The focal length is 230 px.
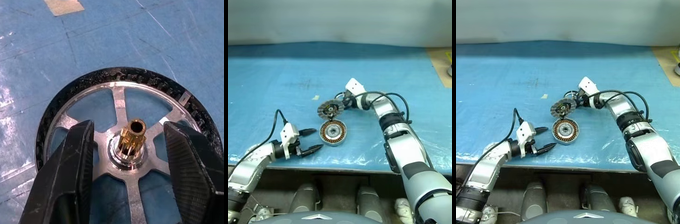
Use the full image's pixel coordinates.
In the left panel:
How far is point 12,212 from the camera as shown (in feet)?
0.331

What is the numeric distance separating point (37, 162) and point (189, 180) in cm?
7.1

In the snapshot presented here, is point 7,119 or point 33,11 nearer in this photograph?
point 7,119

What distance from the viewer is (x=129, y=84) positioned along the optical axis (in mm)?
131

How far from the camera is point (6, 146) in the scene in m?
0.115

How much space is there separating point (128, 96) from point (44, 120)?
0.048 meters

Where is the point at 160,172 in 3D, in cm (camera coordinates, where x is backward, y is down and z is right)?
(-11.8, 3.1, 2.5)

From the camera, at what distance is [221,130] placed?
135 mm

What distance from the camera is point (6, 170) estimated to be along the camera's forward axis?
4.32 inches

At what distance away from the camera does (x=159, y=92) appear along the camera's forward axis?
131 millimetres

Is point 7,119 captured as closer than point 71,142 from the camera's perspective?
No

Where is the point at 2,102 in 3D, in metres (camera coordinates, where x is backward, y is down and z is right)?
(-0.127, -0.005, -0.063)

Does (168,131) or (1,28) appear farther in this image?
(1,28)

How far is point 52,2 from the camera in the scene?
0.581 feet

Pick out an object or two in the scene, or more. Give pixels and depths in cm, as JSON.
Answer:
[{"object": "spoked rotor", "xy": [121, 100], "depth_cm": 12.6}]

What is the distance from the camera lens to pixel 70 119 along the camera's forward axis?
0.382 ft

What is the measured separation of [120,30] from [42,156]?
0.107 metres

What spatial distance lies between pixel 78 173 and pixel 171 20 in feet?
0.523
